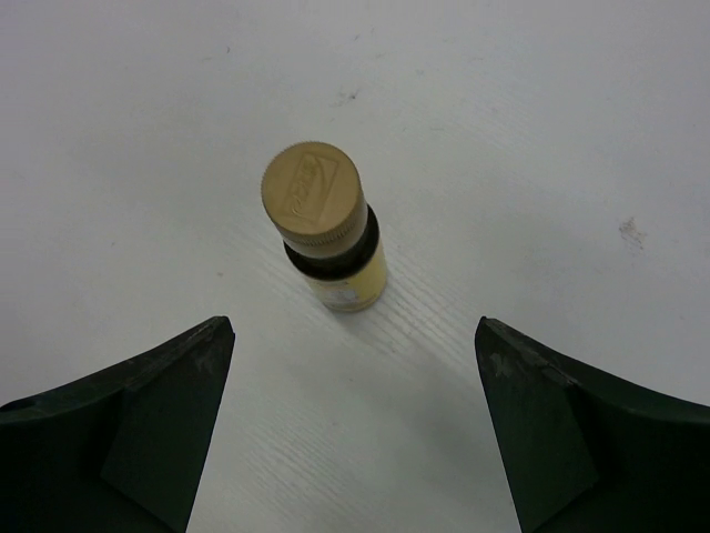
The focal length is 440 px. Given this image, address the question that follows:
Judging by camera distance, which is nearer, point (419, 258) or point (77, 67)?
point (419, 258)

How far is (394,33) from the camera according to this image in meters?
0.294

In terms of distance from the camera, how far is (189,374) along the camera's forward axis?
0.113m

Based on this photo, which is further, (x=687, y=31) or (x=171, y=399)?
(x=687, y=31)

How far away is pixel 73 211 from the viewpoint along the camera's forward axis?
282 mm

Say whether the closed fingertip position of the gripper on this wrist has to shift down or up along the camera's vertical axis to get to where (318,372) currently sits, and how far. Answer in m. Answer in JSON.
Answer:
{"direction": "down", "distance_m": 0.042}

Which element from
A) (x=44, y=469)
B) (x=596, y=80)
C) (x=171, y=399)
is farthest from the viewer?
(x=596, y=80)

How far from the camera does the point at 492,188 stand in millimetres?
269

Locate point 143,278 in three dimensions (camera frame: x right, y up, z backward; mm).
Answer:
(-129, -8, -271)

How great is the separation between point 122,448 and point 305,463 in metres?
0.181

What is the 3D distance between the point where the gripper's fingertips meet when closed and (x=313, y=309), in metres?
0.114

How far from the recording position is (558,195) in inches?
10.47

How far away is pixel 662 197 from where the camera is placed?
262 millimetres

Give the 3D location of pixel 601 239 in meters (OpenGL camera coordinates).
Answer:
(0.150, 0.015, -0.259)

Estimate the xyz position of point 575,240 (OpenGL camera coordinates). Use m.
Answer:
(0.134, 0.015, -0.260)

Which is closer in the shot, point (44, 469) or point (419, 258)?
point (44, 469)

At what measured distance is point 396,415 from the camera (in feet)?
0.809

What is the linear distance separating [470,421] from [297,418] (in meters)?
0.098

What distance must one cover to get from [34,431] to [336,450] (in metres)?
0.205

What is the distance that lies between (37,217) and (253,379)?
18.0cm

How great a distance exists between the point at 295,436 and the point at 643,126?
0.935 ft

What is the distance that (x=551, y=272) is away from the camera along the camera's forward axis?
0.257 m

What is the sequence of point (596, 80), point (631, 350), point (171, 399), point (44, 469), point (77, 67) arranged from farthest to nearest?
point (77, 67) → point (596, 80) → point (631, 350) → point (171, 399) → point (44, 469)

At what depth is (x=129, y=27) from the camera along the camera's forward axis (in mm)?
307

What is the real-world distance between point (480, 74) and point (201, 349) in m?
0.254

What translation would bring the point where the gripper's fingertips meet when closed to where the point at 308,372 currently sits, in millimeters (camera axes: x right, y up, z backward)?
(-25, -42, -105)

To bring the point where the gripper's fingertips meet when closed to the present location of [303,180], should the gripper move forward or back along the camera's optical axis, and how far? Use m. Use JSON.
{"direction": "back", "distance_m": 0.031}
